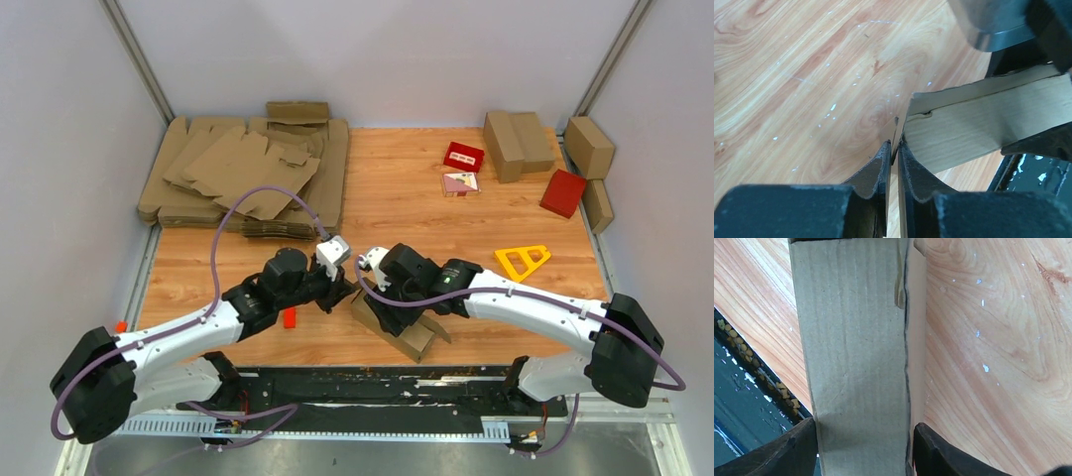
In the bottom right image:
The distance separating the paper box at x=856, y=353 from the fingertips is 2 inches.
